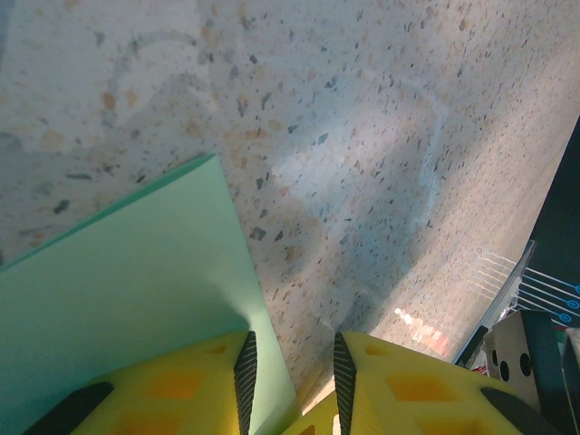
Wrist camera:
I want to know how far the paper located at x=136, y=299 is from the camera. Roughly is fine.
Answer:
Close to 0.07 m.
Along the optical axis, what's the offset from the spot at pixel x=184, y=306 to the spot at pixel x=304, y=287? Roughly is fine.
Answer:
The spot at pixel x=304, y=287 is farther by 0.03 m.
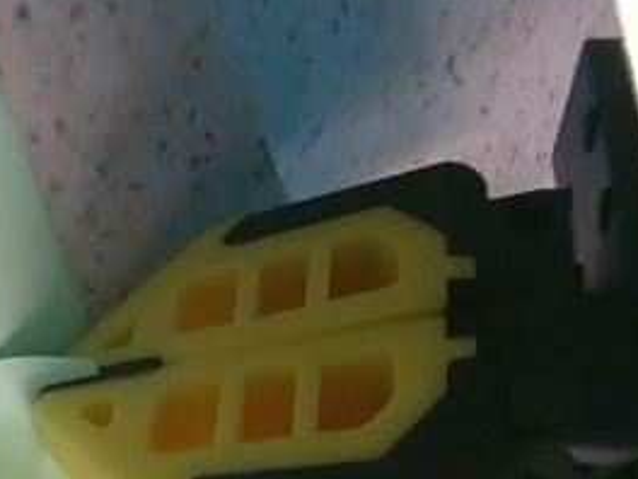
I want to know how far the spot at pixel x=95, y=378 is from the camera. Roughly is fine.
Answer:
Close to 0.13 m.
